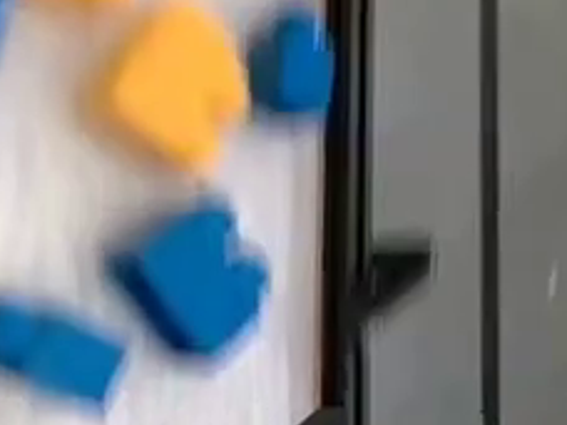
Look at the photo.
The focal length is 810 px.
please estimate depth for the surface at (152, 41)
0.4 meters
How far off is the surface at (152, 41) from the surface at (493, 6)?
1.8 meters
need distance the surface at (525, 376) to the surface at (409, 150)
0.7 meters
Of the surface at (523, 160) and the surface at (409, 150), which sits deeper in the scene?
the surface at (523, 160)
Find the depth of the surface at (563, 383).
2.1 meters
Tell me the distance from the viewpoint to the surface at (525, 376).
2.0 meters
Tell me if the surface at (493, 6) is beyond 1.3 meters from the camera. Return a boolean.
true
